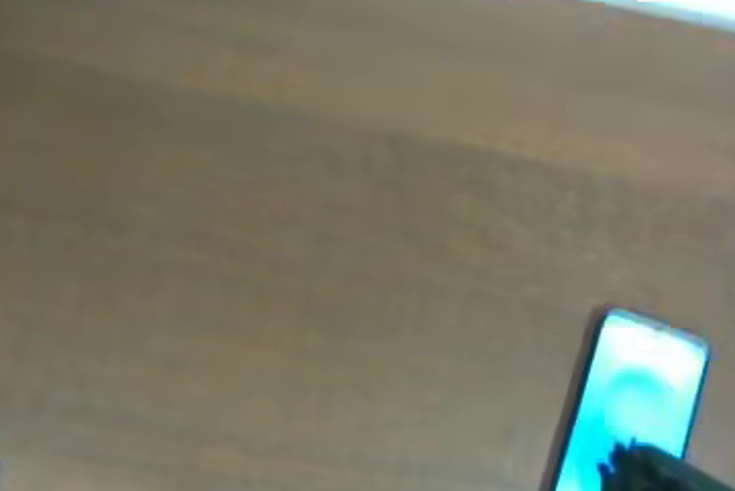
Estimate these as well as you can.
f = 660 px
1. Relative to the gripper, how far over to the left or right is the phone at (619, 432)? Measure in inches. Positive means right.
8.1
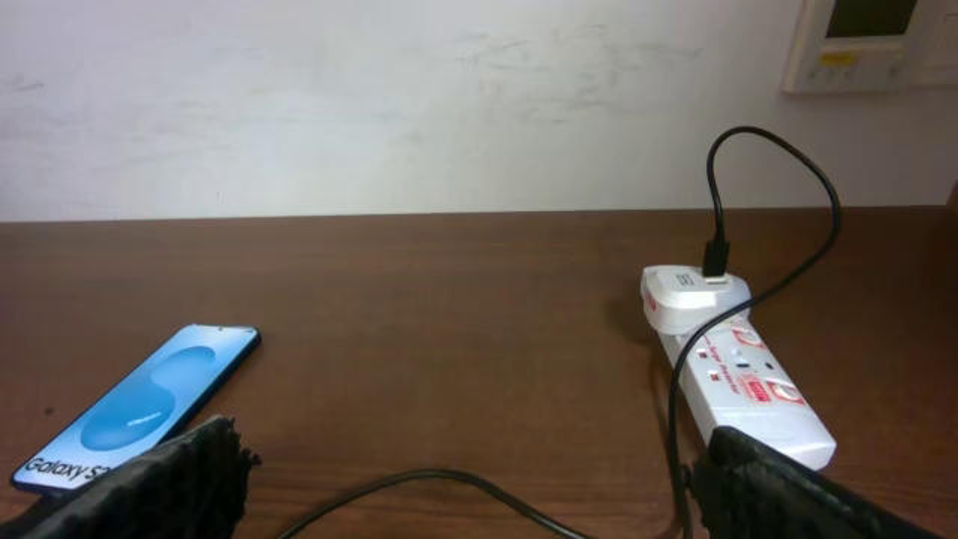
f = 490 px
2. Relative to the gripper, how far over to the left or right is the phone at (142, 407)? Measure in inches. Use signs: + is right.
-9.0
